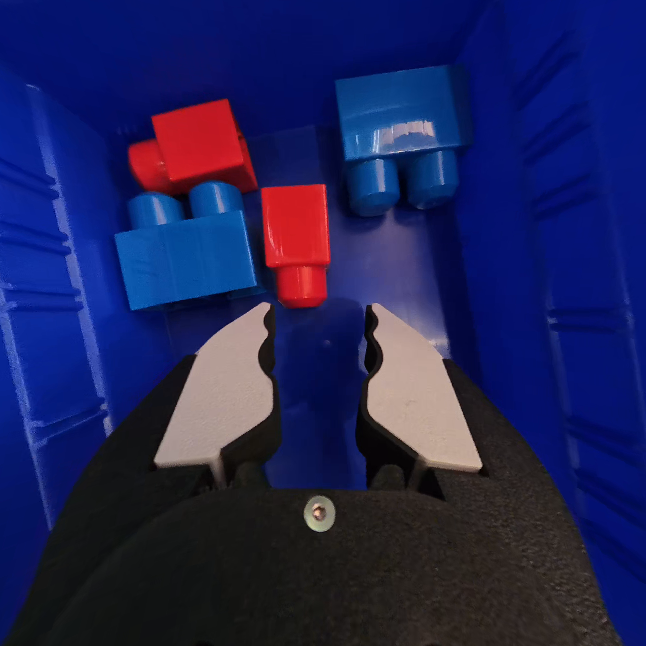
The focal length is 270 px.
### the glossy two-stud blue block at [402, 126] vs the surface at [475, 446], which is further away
glossy two-stud blue block at [402, 126]

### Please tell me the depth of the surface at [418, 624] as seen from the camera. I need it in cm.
3.8

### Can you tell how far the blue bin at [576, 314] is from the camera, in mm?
106

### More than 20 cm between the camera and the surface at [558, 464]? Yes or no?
No.

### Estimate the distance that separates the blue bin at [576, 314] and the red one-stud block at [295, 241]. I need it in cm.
12.0

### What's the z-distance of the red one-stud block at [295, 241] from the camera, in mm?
129

